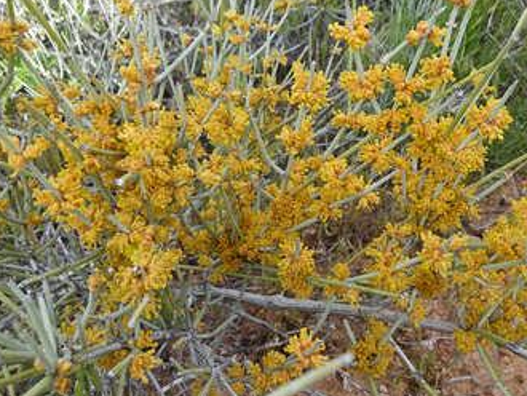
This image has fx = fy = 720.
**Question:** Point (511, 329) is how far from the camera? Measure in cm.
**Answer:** About 30.7 cm from the camera.

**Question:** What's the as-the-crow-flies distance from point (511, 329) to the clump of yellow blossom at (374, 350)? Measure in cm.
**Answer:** I get 6.0 cm.

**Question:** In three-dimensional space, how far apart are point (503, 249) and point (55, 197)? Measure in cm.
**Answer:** ~16.9 cm

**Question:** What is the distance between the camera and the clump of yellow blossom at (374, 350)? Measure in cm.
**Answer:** Estimated at 31.9 cm.

